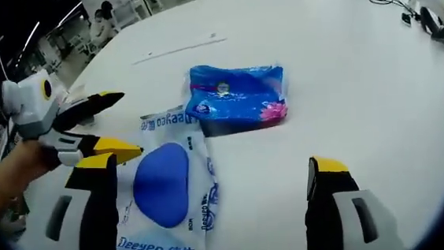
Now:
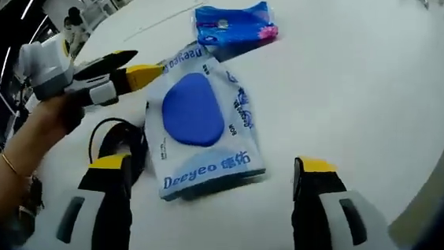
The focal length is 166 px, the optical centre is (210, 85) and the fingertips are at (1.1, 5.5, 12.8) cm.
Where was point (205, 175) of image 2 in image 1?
out of view
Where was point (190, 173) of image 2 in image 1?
[141, 245]
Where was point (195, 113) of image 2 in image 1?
[162, 192]
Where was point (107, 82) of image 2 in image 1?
[75, 151]
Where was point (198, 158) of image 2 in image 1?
[151, 235]
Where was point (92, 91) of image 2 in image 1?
[60, 155]
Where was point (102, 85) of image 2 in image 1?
[70, 152]
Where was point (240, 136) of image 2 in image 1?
[195, 234]
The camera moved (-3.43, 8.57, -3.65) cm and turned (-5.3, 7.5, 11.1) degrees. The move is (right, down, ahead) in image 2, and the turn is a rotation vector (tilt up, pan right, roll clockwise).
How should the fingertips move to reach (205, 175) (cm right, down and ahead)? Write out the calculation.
Same point in image 1: out of view, so can't triangulate
Estimated depth ≈ 13.3 cm
Right of the camera ≈ -0.4 cm
Down from the camera ≈ 8.1 cm
Offset = (right, down, depth) - fingertips = (-0.4, 8.1, 13.3) - (1.1, 5.5, 12.8) = (-1.5, 2.6, 0.5) cm
If I closed now, would that point be between the fingertips? no
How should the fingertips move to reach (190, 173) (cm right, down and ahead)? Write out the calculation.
Same point in image 1: (141, 245)
Lens distortion: too large to triangulate
Estimated depth ≈ 14.1 cm
Right of the camera ≈ -1.8 cm
Down from the camera ≈ 8.4 cm
Offset = (right, down, depth) - fingertips = (-1.8, 8.4, 14.1) - (1.1, 5.5, 12.8) = (-2.9, 2.9, 1.3) cm
If I closed now, would that point be between the fingertips? no
